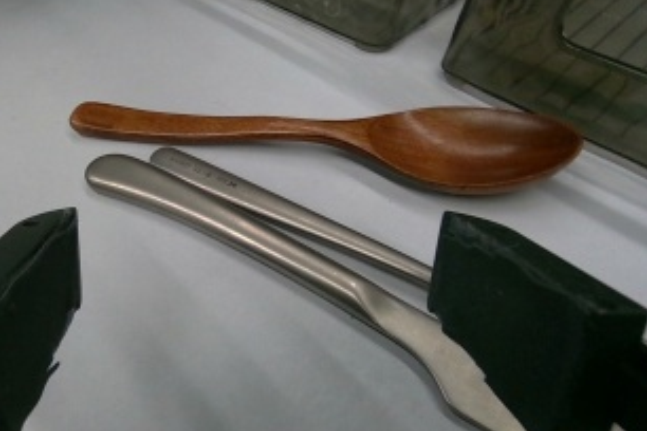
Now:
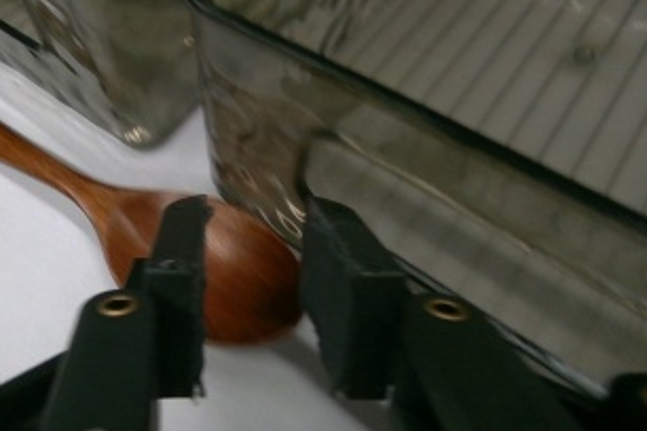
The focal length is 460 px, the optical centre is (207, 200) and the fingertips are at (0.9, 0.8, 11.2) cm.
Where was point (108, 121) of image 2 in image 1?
[349, 24]
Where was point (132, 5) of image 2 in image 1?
out of view
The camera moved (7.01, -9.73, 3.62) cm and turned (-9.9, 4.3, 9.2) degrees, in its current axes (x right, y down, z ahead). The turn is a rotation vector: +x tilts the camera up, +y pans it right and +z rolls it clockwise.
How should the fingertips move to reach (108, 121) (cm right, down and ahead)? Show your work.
Same point in image 1: (349, 24)
Lens distortion: small
With the camera's turn undone = (349, 24) rotated by (9.9, -4.3, -9.2) degrees = (285, -90)
Shift in y = -90 - 121 = -211 px
Pixels from centre = -90 - 200 = -290 px
Depth = (focal length · move down - pixels from centre · move ahead) / shift = (460 · (-9.73) - (-290) · 3.62) / (-211) = (-4475.8 - (-1049.8)) / (-211) = -3426 / (-211) = 16.2 cm
Right of the camera = (x - centre x) · depth / focal length = (108 - 207) · 16.2 / 460 = -3.5 cm
Down from the camera = (y - centre y) · depth / focal length = (121 - 200) · 16.2 / 460 = -2.8 cm
Offset = (right, down, depth) - fingertips = (-3.5, -2.8, 16.2) - (0.9, 0.8, 11.2) = (-4.4, -3.6, 5.0) cm
Between the fingers? no
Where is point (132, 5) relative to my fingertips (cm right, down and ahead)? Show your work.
Same point in image 1: out of view, so can't triangulate
Depth ≈ 11.8 cm
Right of the camera = (x - centre x) · depth / focal length = (132 - 207) · 11.8 / 460 = -1.9 cm
Down from the camera = (y - centre y) · depth / focal length = (5 - 200) · 11.8 / 460 = -5.0 cm
Offset = (right, down, depth) - fingertips = (-1.9, -5.0, 11.8) - (0.9, 0.8, 11.2) = (-2.8, -5.8, 0.6) cm
Between the fingers? no
